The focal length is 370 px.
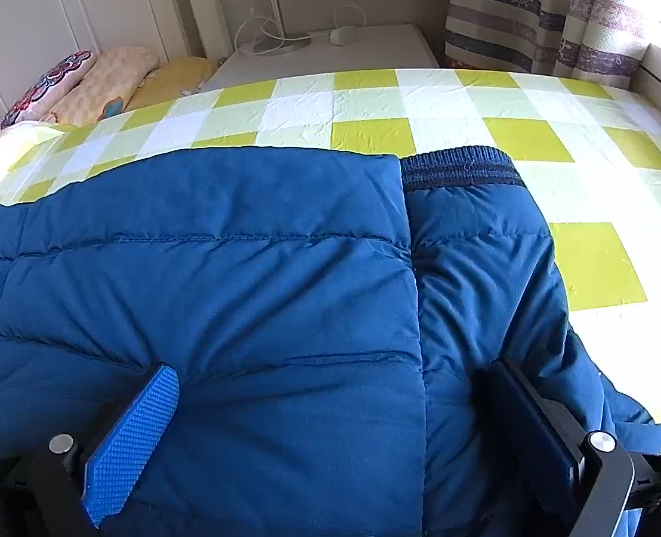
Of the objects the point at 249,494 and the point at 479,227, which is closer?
the point at 249,494

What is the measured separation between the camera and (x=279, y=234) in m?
0.126

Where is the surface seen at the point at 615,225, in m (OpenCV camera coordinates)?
(0.174, -0.026, 0.174)

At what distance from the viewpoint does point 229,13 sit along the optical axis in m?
0.849

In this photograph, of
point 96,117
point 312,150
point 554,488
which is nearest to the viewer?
point 554,488

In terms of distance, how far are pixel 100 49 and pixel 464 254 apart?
1306 mm

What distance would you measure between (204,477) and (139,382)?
0.033 metres

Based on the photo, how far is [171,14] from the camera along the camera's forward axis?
32.13 inches

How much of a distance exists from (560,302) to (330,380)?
0.081 metres

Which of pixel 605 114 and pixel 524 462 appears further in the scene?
pixel 605 114

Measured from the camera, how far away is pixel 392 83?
30.3cm

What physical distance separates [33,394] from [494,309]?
0.173 metres

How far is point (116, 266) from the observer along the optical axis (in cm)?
12.4

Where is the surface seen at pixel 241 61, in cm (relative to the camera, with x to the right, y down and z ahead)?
(-22.9, -52.6, 81.4)

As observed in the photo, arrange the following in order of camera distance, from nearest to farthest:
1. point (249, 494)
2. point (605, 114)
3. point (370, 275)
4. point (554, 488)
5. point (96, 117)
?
point (554, 488), point (249, 494), point (370, 275), point (605, 114), point (96, 117)

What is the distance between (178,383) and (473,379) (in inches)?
3.67

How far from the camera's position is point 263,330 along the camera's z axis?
4.35 inches

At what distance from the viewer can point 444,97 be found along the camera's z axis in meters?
0.278

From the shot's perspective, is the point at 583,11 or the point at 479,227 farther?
the point at 583,11

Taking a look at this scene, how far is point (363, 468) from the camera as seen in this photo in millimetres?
87

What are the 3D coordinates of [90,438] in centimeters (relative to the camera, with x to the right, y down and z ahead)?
(-5.6, 4.0, 6.6)

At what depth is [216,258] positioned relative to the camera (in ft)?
0.402

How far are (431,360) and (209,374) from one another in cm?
6.9
